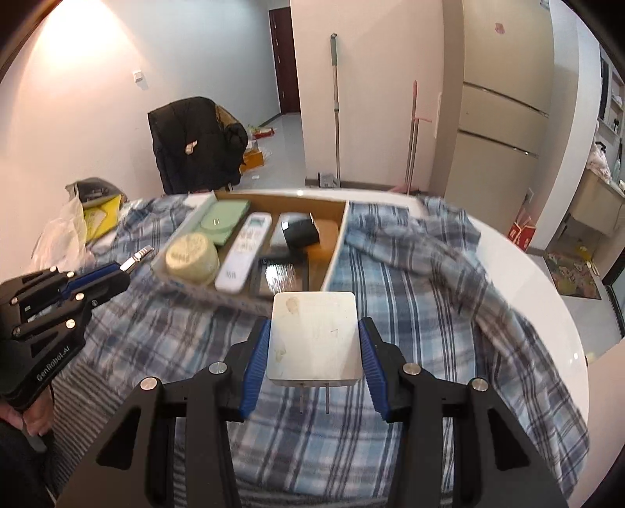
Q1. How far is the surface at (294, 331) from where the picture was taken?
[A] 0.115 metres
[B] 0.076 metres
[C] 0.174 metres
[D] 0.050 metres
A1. [A]

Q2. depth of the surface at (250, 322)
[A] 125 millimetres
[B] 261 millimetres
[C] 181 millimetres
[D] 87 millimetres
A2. [B]

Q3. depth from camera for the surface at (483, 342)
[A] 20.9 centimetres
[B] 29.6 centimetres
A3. [A]

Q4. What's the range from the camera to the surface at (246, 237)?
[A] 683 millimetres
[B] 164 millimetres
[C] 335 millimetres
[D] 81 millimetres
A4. [C]

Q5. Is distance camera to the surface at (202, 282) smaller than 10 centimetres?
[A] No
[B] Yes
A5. [A]

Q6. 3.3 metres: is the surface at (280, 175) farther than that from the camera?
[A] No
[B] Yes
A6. [A]

